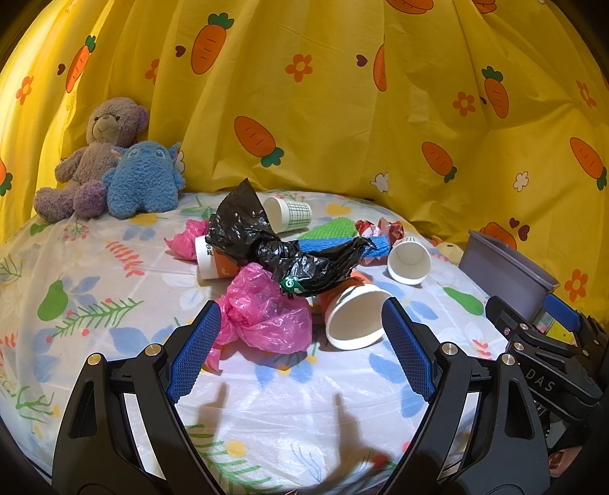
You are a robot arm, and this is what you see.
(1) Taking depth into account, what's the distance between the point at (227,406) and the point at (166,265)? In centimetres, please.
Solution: 21.8 cm
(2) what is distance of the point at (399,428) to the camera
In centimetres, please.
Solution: 13.1 cm
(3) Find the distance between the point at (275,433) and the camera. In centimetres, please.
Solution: 12.6 cm
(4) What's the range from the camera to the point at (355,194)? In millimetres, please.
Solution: 618 mm
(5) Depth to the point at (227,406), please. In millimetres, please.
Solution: 139 mm
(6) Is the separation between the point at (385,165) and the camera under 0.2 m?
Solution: nope
